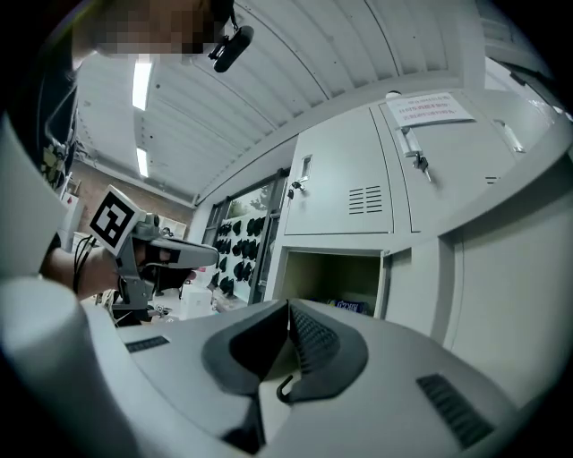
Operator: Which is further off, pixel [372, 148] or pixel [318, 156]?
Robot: Pixel [318, 156].
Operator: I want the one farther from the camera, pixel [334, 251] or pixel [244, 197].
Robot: Pixel [244, 197].
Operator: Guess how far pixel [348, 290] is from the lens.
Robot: 55.6cm.
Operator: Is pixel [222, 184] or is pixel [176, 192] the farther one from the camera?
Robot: Pixel [176, 192].
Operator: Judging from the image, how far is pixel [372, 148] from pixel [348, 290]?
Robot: 55.5cm.
